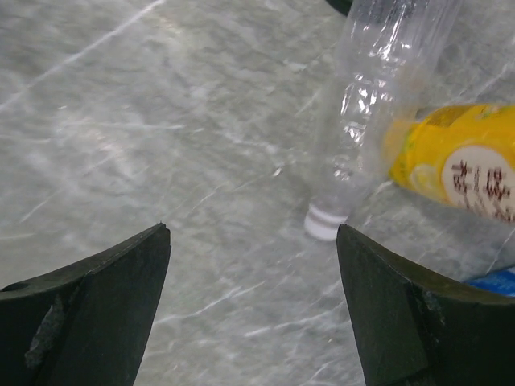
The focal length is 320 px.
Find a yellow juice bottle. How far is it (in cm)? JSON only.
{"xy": [455, 158], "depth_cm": 17.0}
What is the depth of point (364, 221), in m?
0.276
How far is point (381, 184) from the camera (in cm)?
26.9
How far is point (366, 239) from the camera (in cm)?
11.7
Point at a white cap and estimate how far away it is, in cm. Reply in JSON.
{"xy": [320, 224], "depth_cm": 24.0}
